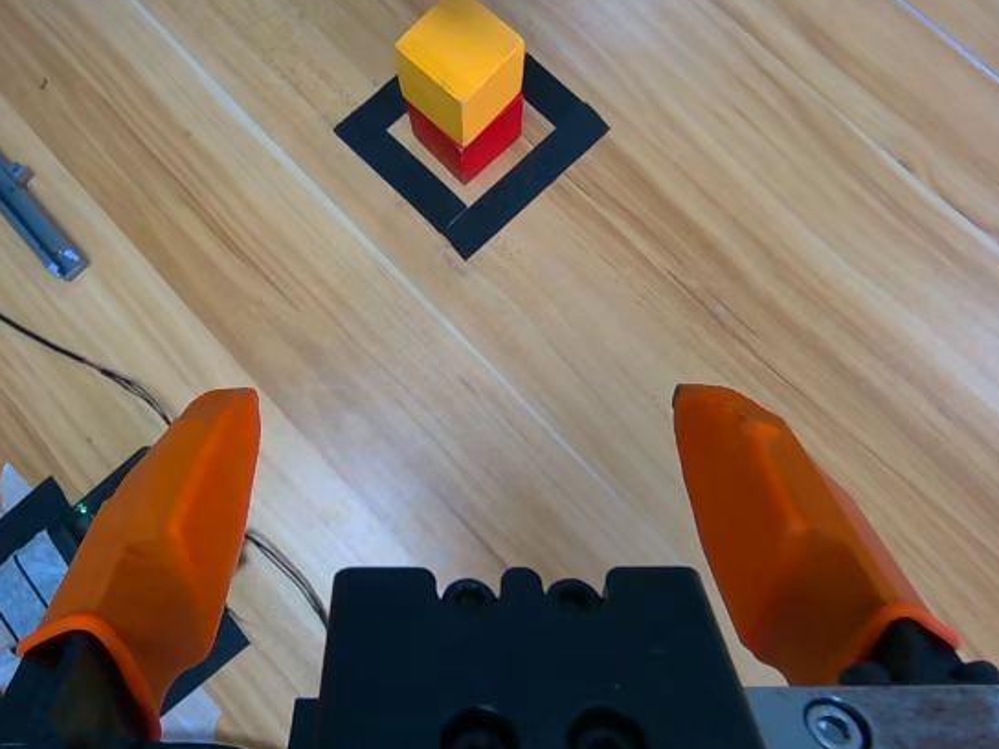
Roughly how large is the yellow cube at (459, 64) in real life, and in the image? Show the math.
Physical size ≈ 5.2 cm
Endpoints: (417, 22), (504, 109)
Size in the image = √((504 - 417)² + (109 - 22)²) = 123 px
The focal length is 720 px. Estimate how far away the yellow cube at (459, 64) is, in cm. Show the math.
Distance = focal length × physical size / size in the image = 720 × 5.2 / 123 = 30.4 cm
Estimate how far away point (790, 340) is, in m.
0.348
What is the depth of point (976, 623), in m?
0.323
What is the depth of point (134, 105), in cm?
39.1
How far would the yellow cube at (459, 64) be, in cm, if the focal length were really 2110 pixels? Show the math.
Distance = focal length × physical size / size in the image = 2110 × 5.2 / 123 = 89.2 cm
